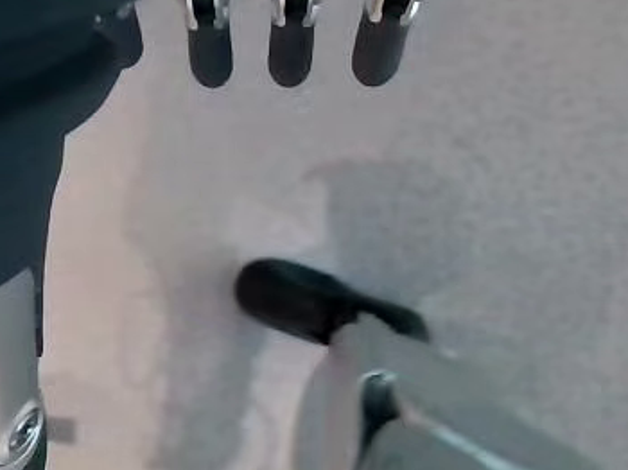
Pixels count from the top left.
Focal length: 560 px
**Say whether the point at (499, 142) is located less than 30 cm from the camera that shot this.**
No

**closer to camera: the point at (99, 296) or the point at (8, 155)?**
The point at (8, 155)

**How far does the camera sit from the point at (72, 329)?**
62.8 cm

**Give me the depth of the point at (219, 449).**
61.1 cm

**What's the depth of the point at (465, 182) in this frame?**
58.6 cm

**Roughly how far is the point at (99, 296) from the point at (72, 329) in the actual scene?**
5.0 cm

